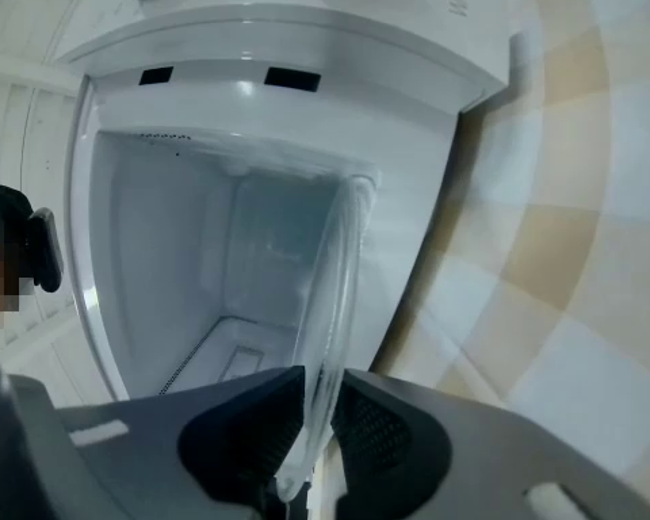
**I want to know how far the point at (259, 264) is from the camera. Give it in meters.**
About 0.366 meters.

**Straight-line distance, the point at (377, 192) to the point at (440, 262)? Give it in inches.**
About 2.2 inches.

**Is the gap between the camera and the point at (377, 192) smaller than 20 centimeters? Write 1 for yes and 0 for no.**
1

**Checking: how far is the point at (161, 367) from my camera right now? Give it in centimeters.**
About 19.4 centimeters.

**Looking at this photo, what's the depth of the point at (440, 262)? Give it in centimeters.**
About 10.8 centimeters.

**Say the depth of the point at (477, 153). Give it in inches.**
About 3.5 inches.

